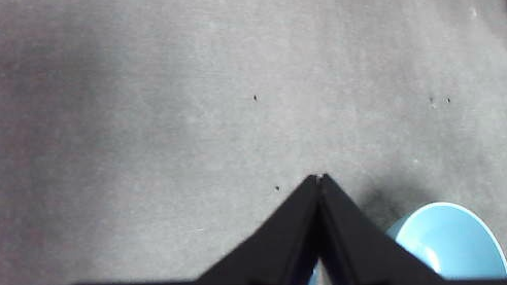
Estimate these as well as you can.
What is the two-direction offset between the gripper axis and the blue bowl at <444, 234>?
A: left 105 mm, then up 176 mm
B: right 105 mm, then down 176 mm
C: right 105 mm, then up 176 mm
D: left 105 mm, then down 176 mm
B
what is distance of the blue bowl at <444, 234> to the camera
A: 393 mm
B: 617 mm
A
